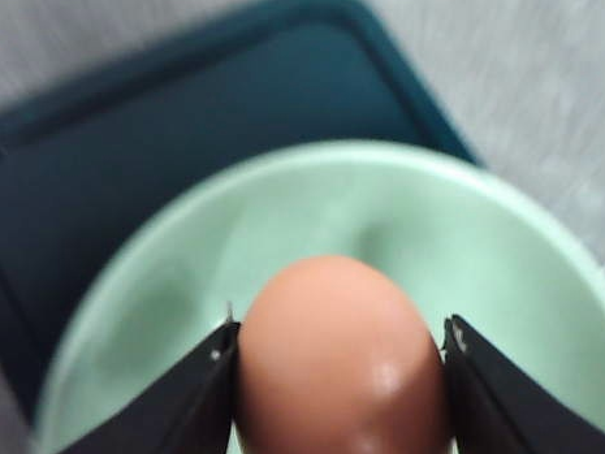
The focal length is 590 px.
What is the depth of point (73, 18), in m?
0.21
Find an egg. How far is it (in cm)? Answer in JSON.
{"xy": [344, 407], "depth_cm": 10.2}
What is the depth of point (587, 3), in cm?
25.0
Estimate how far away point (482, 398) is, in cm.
9.4
